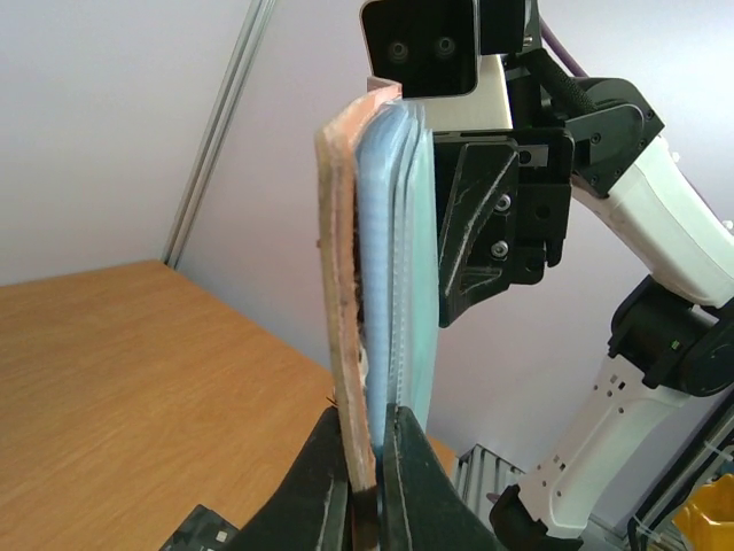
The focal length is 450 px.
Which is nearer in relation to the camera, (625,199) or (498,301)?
(625,199)

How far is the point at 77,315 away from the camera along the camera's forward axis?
0.662 metres

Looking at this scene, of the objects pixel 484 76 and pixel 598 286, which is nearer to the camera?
pixel 484 76

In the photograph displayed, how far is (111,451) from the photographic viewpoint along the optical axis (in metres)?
0.488

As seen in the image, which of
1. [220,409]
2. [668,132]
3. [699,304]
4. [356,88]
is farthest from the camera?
[356,88]

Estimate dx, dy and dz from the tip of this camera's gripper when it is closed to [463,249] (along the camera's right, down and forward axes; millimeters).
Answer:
(33, -41, 55)

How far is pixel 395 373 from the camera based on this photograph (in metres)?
0.090

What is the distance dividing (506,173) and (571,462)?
1.298ft

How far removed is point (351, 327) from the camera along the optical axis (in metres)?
0.078

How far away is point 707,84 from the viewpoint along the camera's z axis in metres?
0.636

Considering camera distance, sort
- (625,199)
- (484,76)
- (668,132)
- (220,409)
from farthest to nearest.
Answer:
1. (668,132)
2. (220,409)
3. (625,199)
4. (484,76)

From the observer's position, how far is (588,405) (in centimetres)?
45.4

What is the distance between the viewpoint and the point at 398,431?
3.14 inches

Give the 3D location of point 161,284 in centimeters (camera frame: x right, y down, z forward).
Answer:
(-38.4, 2.3, 84.9)

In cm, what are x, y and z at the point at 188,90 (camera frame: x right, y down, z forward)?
(-30.5, -31.7, 77.7)

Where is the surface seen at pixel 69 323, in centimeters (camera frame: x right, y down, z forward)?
(-42.2, 7.3, 63.9)

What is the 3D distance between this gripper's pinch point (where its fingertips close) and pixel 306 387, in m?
0.691

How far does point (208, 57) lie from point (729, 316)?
816mm

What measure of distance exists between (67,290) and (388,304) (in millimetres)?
775

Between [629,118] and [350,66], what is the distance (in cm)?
62.5

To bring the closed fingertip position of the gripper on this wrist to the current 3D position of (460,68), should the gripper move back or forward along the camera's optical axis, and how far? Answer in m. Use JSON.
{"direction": "forward", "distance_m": 0.077}

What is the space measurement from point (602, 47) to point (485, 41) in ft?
2.089

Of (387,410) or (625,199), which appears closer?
(387,410)

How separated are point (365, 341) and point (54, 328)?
689 mm

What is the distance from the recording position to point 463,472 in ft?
2.537

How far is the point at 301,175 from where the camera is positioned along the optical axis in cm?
84.7

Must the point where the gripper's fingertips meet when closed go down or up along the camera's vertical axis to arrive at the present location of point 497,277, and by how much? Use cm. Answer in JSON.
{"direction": "up", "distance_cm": 3.2}
